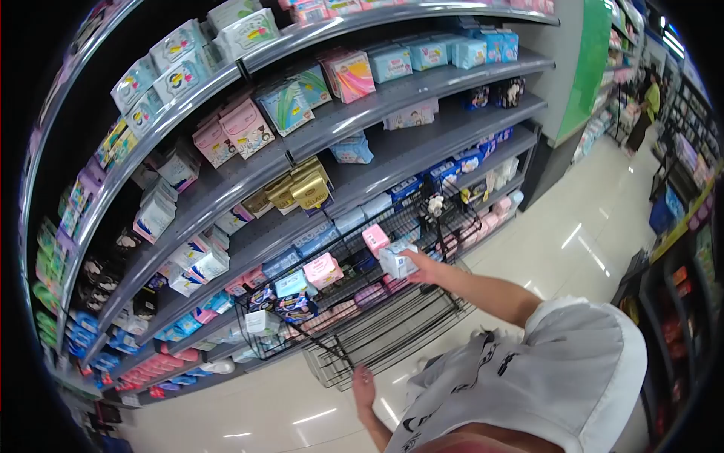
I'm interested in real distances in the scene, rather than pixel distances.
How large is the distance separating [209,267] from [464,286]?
28.25 inches

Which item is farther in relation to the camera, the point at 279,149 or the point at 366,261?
the point at 366,261

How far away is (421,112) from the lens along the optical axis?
771 millimetres

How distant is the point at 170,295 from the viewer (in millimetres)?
563

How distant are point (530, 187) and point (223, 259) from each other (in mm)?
1907

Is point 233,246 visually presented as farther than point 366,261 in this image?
No

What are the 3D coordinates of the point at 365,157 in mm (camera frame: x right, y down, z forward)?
(-34, -229, 727)

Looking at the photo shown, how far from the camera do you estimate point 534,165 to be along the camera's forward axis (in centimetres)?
128.3

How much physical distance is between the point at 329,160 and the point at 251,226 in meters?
0.357

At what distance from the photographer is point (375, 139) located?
2.760 feet

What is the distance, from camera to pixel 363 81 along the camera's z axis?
20.21 inches

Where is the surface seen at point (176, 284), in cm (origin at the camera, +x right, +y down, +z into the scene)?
(-66.8, 18.9, 54.8)

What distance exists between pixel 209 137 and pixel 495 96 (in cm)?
107.2

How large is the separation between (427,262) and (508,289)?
0.729 feet

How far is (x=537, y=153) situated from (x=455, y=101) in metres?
0.889

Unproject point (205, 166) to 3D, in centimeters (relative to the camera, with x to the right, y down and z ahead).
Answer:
(-54.7, -19.9, 58.3)

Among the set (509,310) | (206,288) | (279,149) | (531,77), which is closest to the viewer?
(509,310)

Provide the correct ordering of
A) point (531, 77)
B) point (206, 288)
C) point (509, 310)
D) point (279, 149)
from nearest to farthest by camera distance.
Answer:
point (509, 310) < point (279, 149) < point (206, 288) < point (531, 77)

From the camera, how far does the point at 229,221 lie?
66.8 centimetres

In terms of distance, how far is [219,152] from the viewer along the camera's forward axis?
51.0 centimetres

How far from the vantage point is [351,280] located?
114.1 centimetres

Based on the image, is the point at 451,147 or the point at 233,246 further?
the point at 451,147

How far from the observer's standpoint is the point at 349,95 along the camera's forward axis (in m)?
0.524
